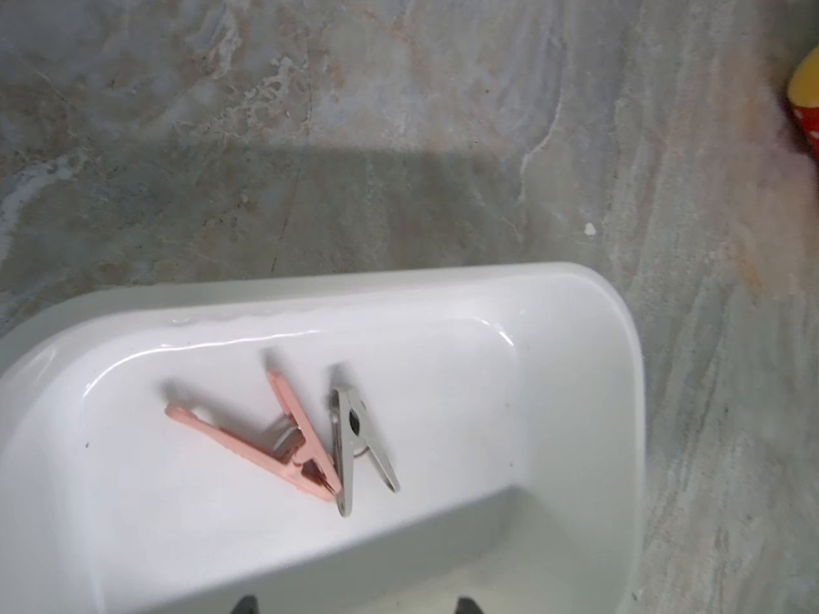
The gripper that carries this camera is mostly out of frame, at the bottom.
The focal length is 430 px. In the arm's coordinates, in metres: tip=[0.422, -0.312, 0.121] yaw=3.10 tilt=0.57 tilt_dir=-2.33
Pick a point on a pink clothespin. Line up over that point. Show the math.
Pink clothespin: at (285, 471)
Spot straight below the gripper: (265, 477)
Gap right in the image: about 0.007 m
Gap up in the image: about 0.005 m
Image right, in the arm's axes = (cos(yaw), sin(yaw)) = (cos(3.10), sin(3.10)) = (-0.999, 0.042)
Image up, in the arm's axes = (-sin(yaw), cos(yaw)) = (-0.042, -0.999)
Move = gap right * image right + gap up * image up = 0.007 * (-0.999, 0.042) + 0.005 * (-0.042, -0.999) = (-0.007, -0.005) m
Target = tip + move = (0.422, -0.312) + (-0.007, -0.005) = (0.415, -0.317) m
Distance to move = sqrt((-0.007)^2 + (-0.005)^2) = 0.009 m
Already lined up (within 0.02 m)? 0.009 < 0.02, so yes
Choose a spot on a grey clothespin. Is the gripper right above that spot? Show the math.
Grey clothespin: at (360, 441)
Spot straight below the gripper: (265, 477)
Gap right in the image: about 0.043 m
Gap up in the image: about 0.013 m
Image right, in the arm's axes = (cos(yaw), sin(yaw)) = (cos(3.10), sin(3.10)) = (-0.999, 0.042)
Image up, in the arm's axes = (-sin(yaw), cos(yaw)) = (-0.042, -0.999)
Move = gap right * image right + gap up * image up = 0.043 * (-0.999, 0.042) + 0.013 * (-0.042, -0.999) = (-0.044, -0.011) m
Target = tip + move = (0.422, -0.312) + (-0.044, -0.011) = (0.378, -0.323) m
Distance to move = sqrt((-0.044)^2 + (-0.011)^2) = 0.045 m
Lined up (within 0.02 m)? 0.045 >= 0.02, so no
